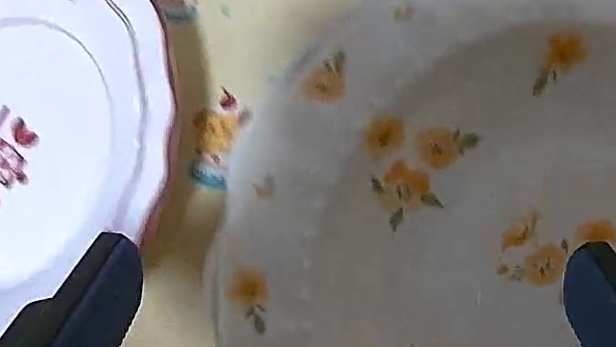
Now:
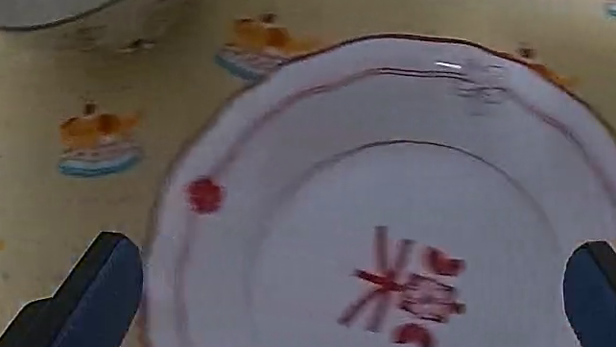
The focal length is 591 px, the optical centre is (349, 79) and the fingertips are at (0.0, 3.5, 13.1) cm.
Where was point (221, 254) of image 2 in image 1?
out of view
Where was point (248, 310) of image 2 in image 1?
out of view
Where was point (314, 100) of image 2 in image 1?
out of view
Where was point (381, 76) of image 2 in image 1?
out of view
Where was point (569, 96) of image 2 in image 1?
out of view
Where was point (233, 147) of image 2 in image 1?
out of view
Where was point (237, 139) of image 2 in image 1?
out of view
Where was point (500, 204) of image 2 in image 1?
[82, 82]
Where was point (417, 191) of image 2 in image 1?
[26, 64]
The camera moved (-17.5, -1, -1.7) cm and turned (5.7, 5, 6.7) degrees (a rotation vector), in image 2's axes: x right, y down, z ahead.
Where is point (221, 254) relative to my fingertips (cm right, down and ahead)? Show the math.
Same point in image 1: out of view, so can't triangulate
Depth by eye ≈ 19.7 cm
Right of the camera ≈ -4.5 cm
Down from the camera ≈ 6.1 cm
Offset = (right, down, depth) - fingertips = (-4.5, 6.1, 19.7) - (0.0, 3.5, 13.1) = (-4.5, 2.6, 6.6) cm
Between the fingers? no
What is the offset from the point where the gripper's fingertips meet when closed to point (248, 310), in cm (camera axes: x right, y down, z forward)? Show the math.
Same point in image 1: out of view, so can't triangulate
Depth by eye ≈ 19.7 cm
Right of the camera ≈ -3.6 cm
Down from the camera ≈ 8.2 cm
Offset = (right, down, depth) - fingertips = (-3.6, 8.2, 19.7) - (0.0, 3.5, 13.1) = (-3.6, 4.7, 6.6) cm
Between the fingers? no
